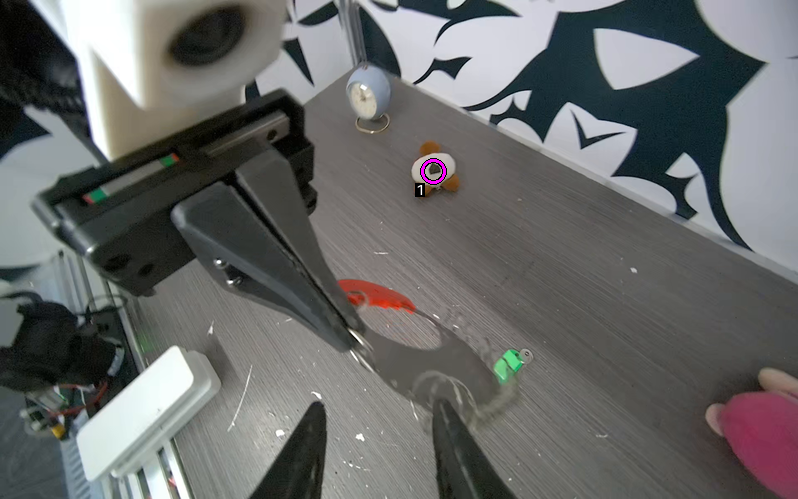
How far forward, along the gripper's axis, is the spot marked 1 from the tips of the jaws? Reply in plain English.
Still 43.3 centimeters.
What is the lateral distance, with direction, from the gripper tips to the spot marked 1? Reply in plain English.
Something like 9.7 centimeters to the right.
